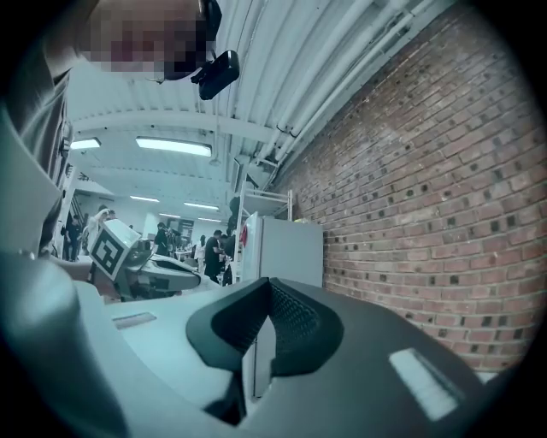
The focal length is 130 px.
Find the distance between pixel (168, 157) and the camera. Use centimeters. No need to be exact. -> It's 212 cm away.
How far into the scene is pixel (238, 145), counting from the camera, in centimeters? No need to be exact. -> Roughly 197 cm from the viewpoint.
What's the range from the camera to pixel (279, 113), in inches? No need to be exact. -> Looks like 54 in.
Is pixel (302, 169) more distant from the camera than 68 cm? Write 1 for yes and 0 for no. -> 1
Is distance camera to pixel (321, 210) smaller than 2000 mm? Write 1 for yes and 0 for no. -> 1
